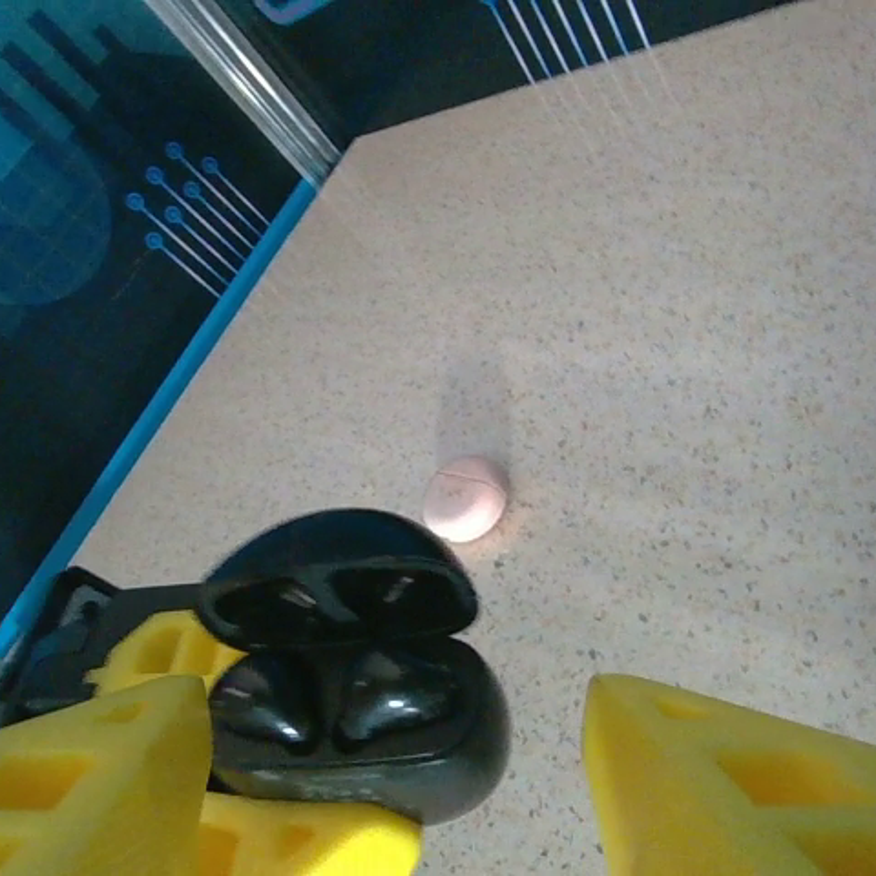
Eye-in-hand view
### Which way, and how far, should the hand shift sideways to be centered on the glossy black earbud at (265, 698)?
left by 1.9 cm

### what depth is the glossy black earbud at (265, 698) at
10.5 cm

